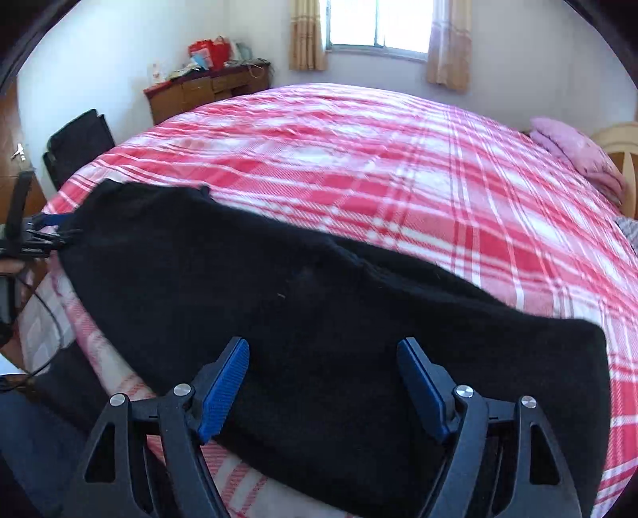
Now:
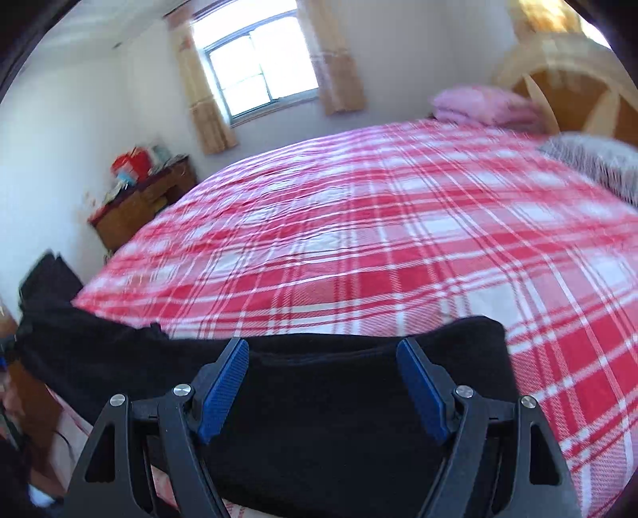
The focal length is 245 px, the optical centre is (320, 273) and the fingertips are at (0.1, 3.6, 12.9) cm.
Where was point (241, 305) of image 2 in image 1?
[331, 200]
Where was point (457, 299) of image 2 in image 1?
[565, 302]
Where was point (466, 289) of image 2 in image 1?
[572, 297]
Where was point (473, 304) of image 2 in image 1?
[576, 313]
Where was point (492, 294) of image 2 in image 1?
[589, 312]
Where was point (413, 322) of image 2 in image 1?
[530, 303]
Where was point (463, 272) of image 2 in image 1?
[567, 280]
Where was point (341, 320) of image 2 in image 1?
[459, 267]
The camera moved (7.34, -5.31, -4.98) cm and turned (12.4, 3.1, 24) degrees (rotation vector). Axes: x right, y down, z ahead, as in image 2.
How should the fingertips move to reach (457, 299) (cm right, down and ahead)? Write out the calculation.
Match in image 1: (565, 302)
Lens distortion: too large to triangulate
Depth by eye ≈ 18.1 cm
Right of the camera ≈ 11.4 cm
Down from the camera ≈ 2.2 cm
From the fingertips = (right, down, depth) - fingertips = (11.4, 2.2, 18.1) - (0.1, 3.6, 12.9) = (11.3, -1.4, 5.2) cm
Would the fingertips close on that exact spot? no
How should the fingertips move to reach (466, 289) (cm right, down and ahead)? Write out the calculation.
Match in image 1: (572, 297)
Lens distortion: too large to triangulate
Depth by eye ≈ 18.4 cm
Right of the camera ≈ 12.6 cm
Down from the camera ≈ 1.4 cm
From the fingertips = (right, down, depth) - fingertips = (12.6, 1.4, 18.4) - (0.1, 3.6, 12.9) = (12.5, -2.2, 5.5) cm
Would the fingertips close on that exact spot? no
